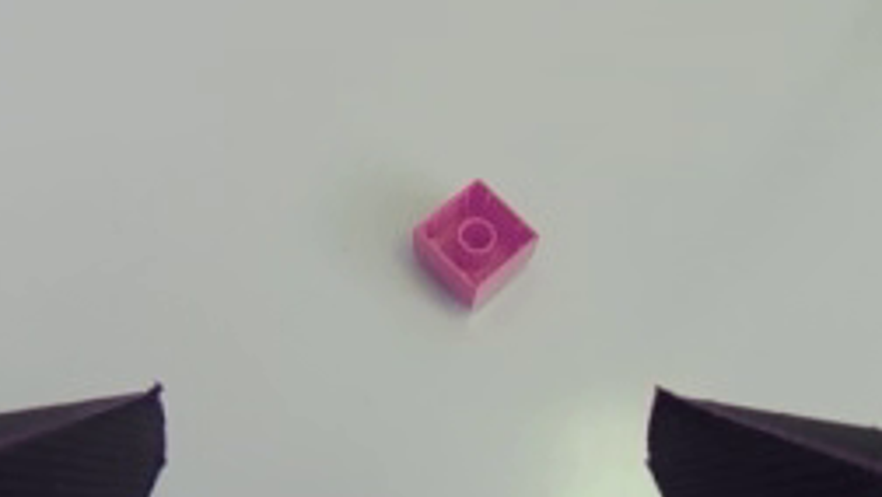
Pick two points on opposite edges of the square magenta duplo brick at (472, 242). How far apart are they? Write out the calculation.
Actual size ≈ 3.6 cm
Endpoints: (436, 279), (508, 207)
Apparent size = √((508 − 436)² + (279 − 207)²) = 102 px
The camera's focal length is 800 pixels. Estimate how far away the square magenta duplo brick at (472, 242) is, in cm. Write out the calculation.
Distance from the camera = focal length × actual size ÷ apparent size = 800 × 3.6 ÷ 102 = 28.2 cm
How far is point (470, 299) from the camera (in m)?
0.279
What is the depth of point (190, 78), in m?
0.333
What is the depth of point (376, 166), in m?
0.315
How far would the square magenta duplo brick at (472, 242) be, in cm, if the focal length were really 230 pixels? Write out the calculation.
Distance from the camera = focal length × actual size ÷ apparent size = 230 × 3.6 ÷ 102 = 8.1 cm
